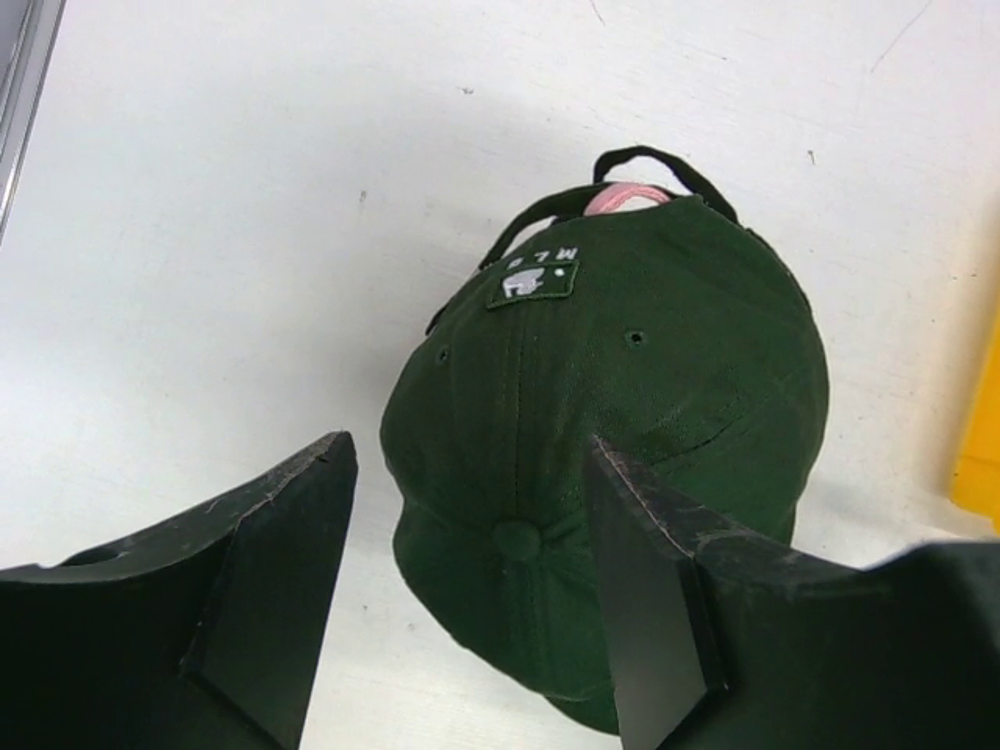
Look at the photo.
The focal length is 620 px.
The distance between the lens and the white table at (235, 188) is 405 millimeters.
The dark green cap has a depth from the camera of 173 millimeters.
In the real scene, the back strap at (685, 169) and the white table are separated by 307 millimeters, point to point.
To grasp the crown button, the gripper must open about 13 millimeters.
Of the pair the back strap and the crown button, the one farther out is the back strap.
